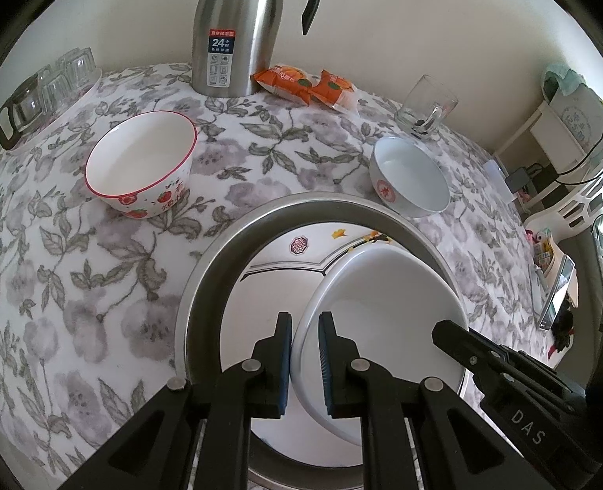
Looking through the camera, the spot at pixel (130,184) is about 21.2 centimeters away.
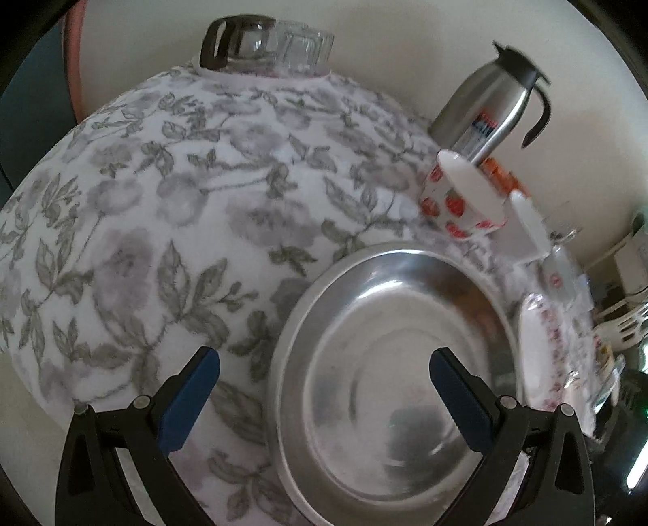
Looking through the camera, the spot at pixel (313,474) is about 11.7 centimeters away.
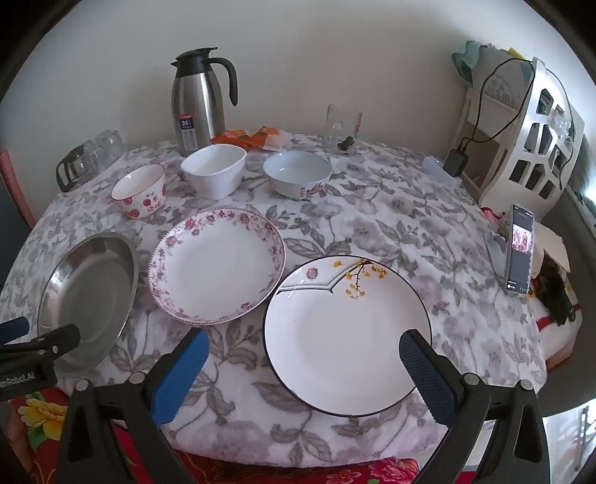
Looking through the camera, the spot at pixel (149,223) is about 33.1 centimeters away.
